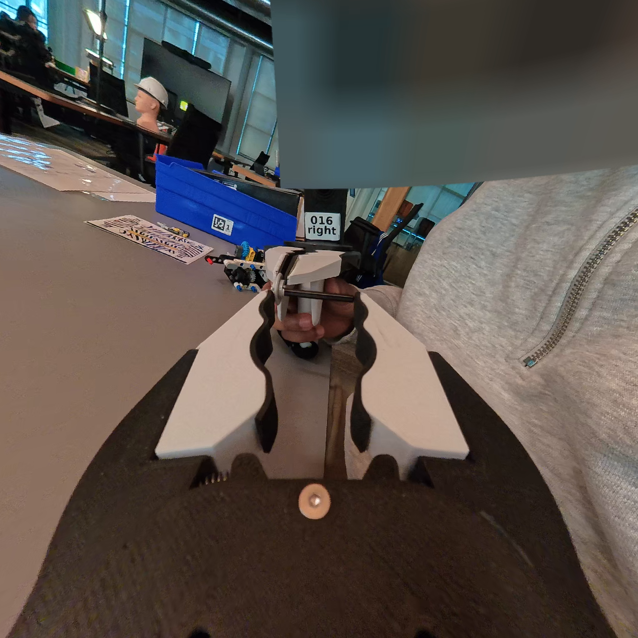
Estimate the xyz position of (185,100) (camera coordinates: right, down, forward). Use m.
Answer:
(-2.469, -4.059, 4.966)

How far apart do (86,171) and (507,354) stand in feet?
2.663

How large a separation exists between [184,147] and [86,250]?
235.1 cm

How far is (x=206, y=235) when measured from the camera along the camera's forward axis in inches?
21.30

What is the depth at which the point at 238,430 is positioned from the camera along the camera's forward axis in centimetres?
6.7

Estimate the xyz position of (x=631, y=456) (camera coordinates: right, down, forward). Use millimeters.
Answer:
(113, 50, 97)

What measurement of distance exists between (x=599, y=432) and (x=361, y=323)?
0.105m

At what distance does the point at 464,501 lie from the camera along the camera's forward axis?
5.4 cm

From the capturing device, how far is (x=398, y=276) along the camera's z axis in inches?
171.79

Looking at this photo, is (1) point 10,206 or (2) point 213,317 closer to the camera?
(2) point 213,317

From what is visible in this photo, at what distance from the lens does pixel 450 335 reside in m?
0.208

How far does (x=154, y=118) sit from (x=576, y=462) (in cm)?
336.8

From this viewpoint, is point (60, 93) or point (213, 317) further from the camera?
point (60, 93)

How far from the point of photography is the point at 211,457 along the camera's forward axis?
62 millimetres

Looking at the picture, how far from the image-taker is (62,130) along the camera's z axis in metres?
3.990

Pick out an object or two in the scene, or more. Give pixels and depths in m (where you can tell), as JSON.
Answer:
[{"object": "blue bin", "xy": [214, 210], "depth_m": 0.530}, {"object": "printed sheet", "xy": [148, 238], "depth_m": 0.412}, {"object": "small grey disc", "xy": [277, 291]}, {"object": "part-built lego model", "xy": [243, 271], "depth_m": 0.391}, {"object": "black wheel", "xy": [303, 350], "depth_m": 0.300}, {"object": "black axle", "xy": [317, 295], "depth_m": 0.162}]

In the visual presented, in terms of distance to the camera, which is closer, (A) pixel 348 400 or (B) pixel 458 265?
(B) pixel 458 265

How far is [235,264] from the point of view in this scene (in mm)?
366
